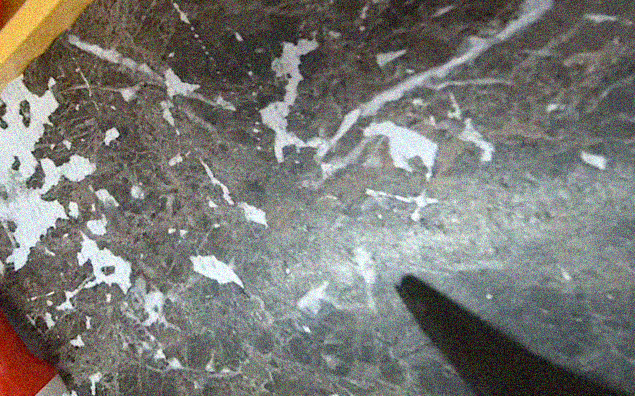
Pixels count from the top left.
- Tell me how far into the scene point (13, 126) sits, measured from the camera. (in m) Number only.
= 0.226
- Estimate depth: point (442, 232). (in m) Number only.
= 0.194
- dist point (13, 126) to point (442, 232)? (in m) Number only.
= 0.209
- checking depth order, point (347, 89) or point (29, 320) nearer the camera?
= point (347, 89)
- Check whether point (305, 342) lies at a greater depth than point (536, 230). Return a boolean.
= True
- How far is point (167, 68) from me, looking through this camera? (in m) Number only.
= 0.199
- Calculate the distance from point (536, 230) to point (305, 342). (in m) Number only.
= 0.096
